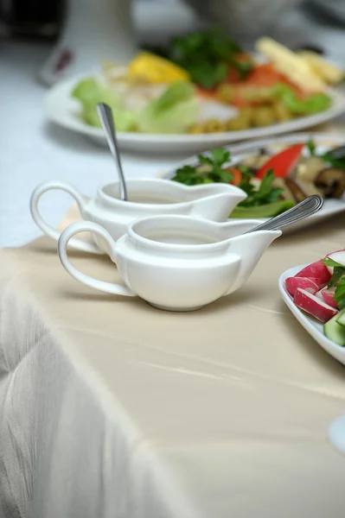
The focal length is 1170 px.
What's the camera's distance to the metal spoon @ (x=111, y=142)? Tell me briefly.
Roughly 964 mm from the viewpoint.
